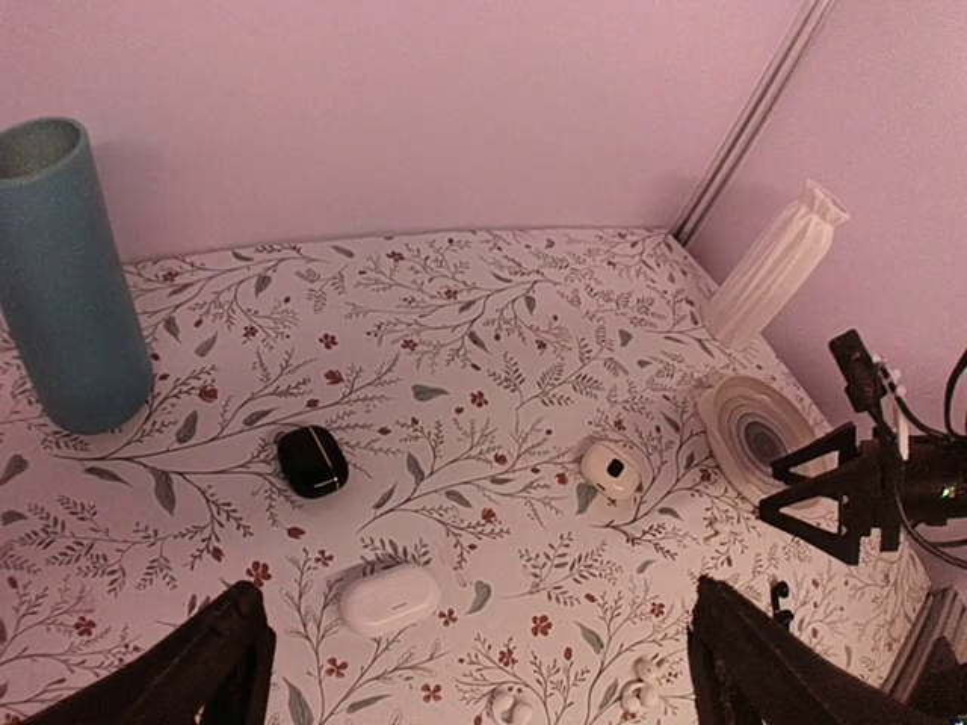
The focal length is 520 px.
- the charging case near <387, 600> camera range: 29.2 cm
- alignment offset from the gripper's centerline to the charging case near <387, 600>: Left by 5.7 cm, down by 17.5 cm
